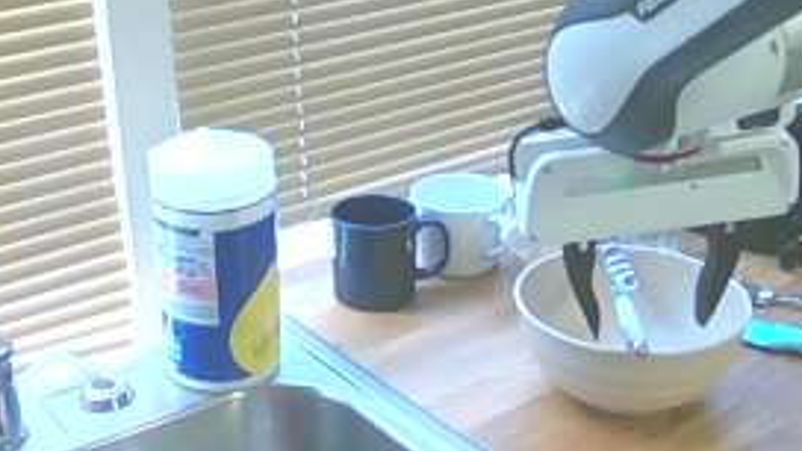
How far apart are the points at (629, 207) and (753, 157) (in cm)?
9.1
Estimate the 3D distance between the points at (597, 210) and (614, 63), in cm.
22.3
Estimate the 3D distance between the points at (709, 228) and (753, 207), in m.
0.034
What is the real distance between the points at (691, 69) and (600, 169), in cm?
23.1
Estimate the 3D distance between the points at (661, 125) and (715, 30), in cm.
8.8
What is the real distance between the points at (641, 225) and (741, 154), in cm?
8.4
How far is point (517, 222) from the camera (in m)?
0.850
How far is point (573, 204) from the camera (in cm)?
83.5
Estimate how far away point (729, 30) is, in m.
0.564
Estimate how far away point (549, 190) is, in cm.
82.9
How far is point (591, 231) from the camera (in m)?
0.846
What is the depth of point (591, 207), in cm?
83.6
